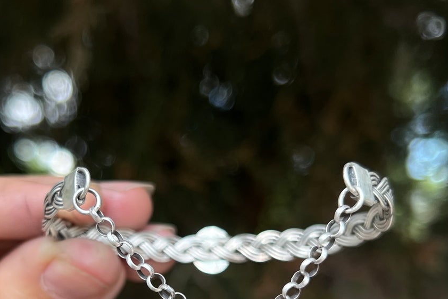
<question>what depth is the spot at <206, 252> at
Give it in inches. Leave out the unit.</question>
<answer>7.0</answer>
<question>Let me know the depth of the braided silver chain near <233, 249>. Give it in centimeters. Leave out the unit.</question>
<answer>17.8</answer>
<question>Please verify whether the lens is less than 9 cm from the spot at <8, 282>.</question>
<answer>no</answer>
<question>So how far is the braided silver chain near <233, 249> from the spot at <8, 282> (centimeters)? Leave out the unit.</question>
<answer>5.3</answer>
